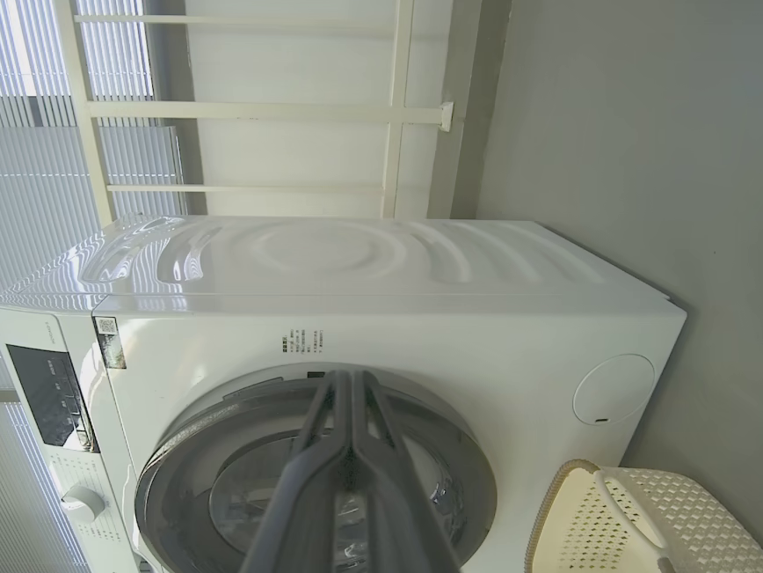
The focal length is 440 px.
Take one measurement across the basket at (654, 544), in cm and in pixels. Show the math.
Physical size ~ 27.2 cm
Edge pixels: (528, 544), (758, 544)
Size in the image = 758 - 528 = 230 px
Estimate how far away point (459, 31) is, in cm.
98.8
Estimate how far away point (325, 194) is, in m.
1.132
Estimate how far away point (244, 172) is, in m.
1.103
